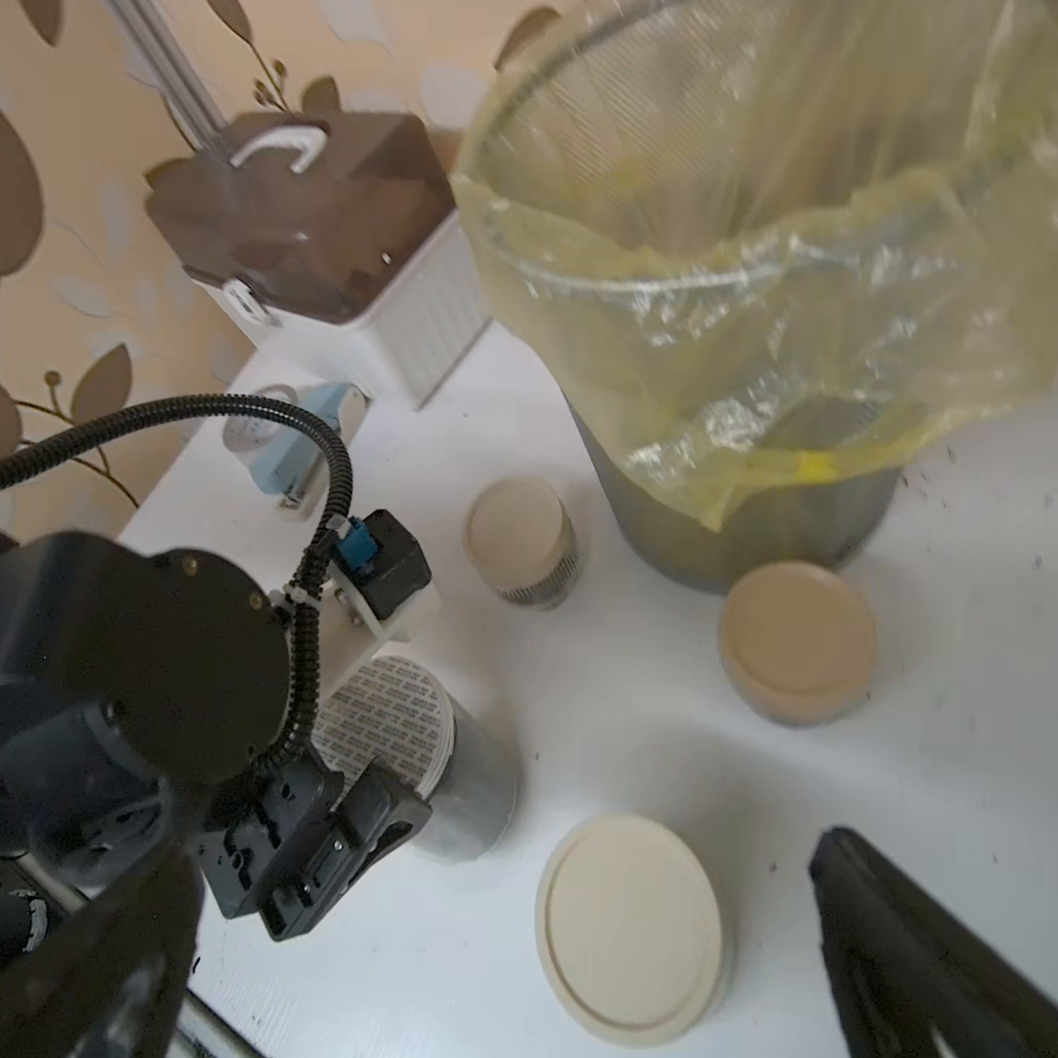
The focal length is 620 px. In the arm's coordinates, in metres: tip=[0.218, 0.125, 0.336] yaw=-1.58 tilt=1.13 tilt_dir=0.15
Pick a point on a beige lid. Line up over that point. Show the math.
Beige lid: pixel (514, 532)
Spot straight below the gripper: (669, 962)
Offset right in the picture: about -0.082 m
Offset up in the picture: about 0.259 m
Picture right, in the arm's axes = (cos(yaw), sin(yaw)) = (cos(-1.58), sin(-1.58)) = (-0.009, -1.000)
Picture up, in the arm's axes = (-sin(yaw), cos(yaw)) = (1.000, -0.009)
Move = offset right * picture right + offset up * picture up = -0.082 * (-0.009, -1.000) + 0.259 * (1.000, -0.009) = (0.260, 0.080) m
Goal = tip + move = (0.218, 0.125) + (0.260, 0.080) = (0.478, 0.205) m
Length of the move = sqrt(0.260^2 + 0.080^2) = 0.272 m
Already lined up (within 0.02 m)? 0.272 >= 0.02, so no
